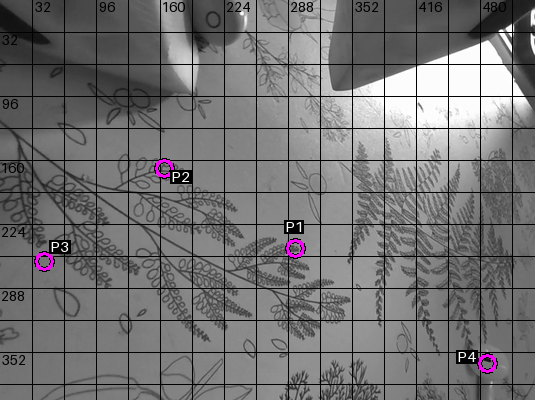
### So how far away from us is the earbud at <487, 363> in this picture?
0.149 meters

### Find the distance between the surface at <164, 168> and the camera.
0.084 meters

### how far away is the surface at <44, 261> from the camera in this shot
0.066 meters

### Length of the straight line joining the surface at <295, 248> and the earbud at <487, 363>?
0.119 meters

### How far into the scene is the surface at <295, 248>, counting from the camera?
0.105 meters

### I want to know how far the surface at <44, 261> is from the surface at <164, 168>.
0.034 meters

